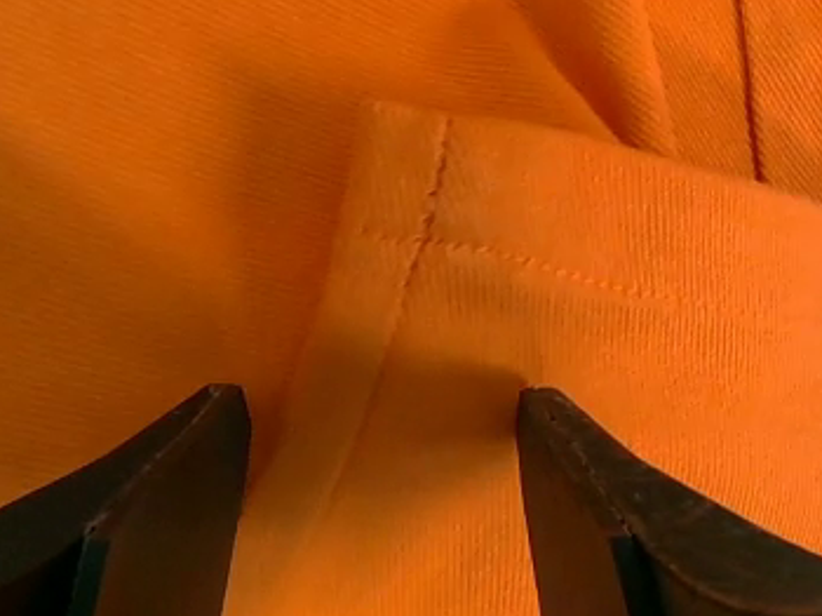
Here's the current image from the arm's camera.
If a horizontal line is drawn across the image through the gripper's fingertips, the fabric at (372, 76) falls above it.
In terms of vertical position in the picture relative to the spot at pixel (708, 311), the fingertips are further down.
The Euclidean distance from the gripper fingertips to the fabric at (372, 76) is 5.5 cm.
